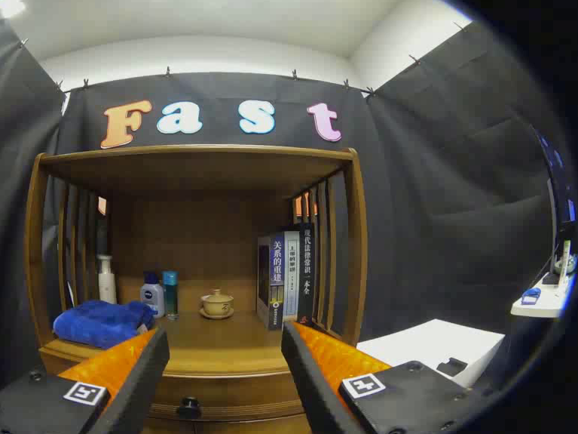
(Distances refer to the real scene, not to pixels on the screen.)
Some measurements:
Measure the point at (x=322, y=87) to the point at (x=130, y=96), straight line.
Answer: around 1.129m
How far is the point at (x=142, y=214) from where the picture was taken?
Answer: around 0.630m
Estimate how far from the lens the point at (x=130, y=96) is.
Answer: around 0.998m
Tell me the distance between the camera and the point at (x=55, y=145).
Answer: around 0.845m
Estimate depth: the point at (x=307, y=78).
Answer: around 1.437m
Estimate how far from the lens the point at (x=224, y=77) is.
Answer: around 1.176m
